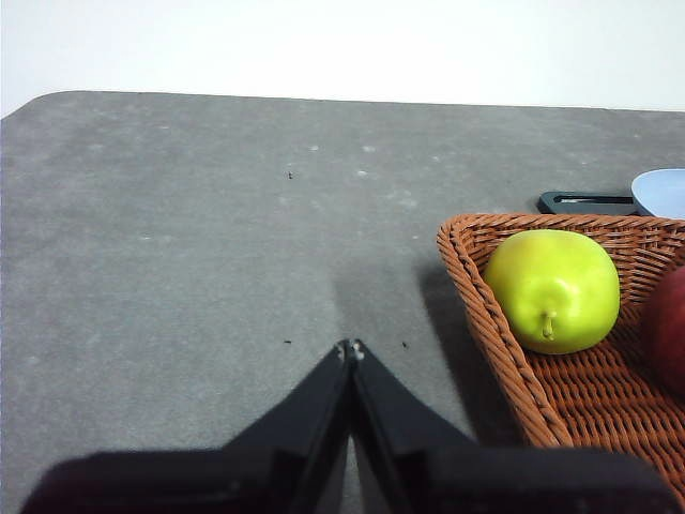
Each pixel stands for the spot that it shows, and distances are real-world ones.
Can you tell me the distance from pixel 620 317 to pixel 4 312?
40.4 centimetres

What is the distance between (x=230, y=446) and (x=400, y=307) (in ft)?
0.880

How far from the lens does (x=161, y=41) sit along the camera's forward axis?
68.0cm

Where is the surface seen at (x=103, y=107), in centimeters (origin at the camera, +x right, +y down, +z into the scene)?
(-33.0, -20.0, 65.1)

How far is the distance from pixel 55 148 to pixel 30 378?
0.352 metres

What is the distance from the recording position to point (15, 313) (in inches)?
12.28

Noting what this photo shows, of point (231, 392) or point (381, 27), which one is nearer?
point (231, 392)

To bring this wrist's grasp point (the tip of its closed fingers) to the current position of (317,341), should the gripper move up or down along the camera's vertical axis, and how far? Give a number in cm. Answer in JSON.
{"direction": "down", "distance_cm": 2.6}

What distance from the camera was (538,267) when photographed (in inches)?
10.05

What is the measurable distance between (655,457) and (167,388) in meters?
0.253

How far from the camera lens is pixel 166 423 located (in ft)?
0.823

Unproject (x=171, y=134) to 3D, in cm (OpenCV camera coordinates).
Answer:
(-21.5, -14.8, 58.7)

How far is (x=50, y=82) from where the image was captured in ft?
2.282

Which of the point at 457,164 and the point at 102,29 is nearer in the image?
the point at 457,164

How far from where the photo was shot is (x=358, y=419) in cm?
10.9

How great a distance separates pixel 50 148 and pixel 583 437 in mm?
566

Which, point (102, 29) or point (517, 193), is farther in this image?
point (102, 29)

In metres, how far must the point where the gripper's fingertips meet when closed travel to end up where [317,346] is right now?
0.175

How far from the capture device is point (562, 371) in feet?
0.928

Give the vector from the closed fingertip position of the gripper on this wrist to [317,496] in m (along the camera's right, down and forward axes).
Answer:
(-0.006, 0.014, -0.050)

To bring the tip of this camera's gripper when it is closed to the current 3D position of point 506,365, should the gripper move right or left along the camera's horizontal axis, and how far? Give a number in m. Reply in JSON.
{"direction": "right", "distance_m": 0.068}

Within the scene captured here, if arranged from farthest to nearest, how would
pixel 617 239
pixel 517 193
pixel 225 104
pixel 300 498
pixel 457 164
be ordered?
pixel 225 104, pixel 457 164, pixel 517 193, pixel 617 239, pixel 300 498

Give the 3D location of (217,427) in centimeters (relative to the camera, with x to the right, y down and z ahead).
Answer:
(-6.8, 8.7, 25.0)

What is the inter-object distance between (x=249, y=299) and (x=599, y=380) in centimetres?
22.4

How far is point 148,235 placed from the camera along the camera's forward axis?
399 mm

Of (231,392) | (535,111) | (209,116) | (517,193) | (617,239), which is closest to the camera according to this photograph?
(231,392)

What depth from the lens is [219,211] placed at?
44.0 cm
